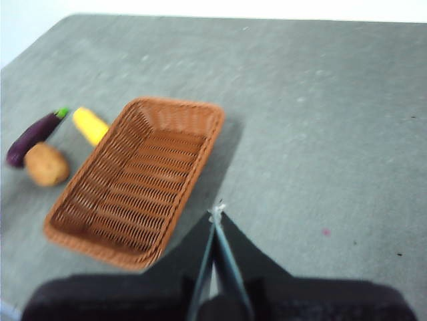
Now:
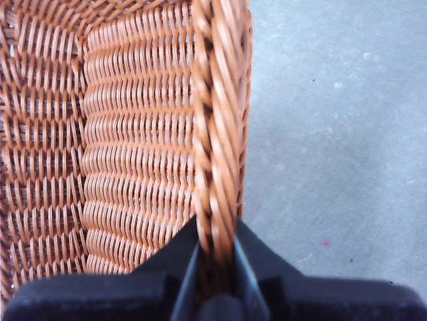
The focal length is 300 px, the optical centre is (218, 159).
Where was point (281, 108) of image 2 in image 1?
[254, 125]
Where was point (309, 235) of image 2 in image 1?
[305, 226]
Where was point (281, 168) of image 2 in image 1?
[265, 173]
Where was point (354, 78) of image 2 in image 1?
[312, 88]
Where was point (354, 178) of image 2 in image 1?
[334, 167]
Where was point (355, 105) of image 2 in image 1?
[318, 108]
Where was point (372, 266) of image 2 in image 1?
[373, 241]
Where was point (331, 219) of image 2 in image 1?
[322, 207]
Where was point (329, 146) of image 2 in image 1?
[304, 145]
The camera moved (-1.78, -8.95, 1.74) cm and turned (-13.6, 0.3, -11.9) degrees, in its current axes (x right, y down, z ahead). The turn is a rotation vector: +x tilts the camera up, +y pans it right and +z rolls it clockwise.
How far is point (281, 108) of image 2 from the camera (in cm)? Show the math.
Same point in image 1: (254, 125)
Lens distortion: small
Corrected for the turn = (254, 125) rotated by (13.6, -0.3, 11.9) degrees = (269, 59)
Parallax in y = 59 - 108 = -49 px
Pixels from centre = 59 - 159 = -100 px
Depth = (focal length × move down - pixels from centre × move ahead) / parallax = (300 × (-8.95) - (-100) × 1.74) / (-49) = (-2685 - (-174)) / (-49) = -2511 / (-49) = 51.2 cm
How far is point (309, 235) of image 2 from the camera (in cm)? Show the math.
Same point in image 1: (305, 226)
Lens distortion: small
Corrected for the turn = (305, 226) rotated by (13.6, -0.3, 11.9) degrees = (293, 170)
Parallax in y = 170 - 235 = -65 px
Pixels from centre = 170 - 159 = 11 px
Depth = (focal length × move down - pixels from centre × move ahead) / parallax = (300 × (-8.95) - 11 × 1.74) / (-65) = (-2685 - 19.14) / (-65) = -2704.14 / (-65) = 41.6 cm
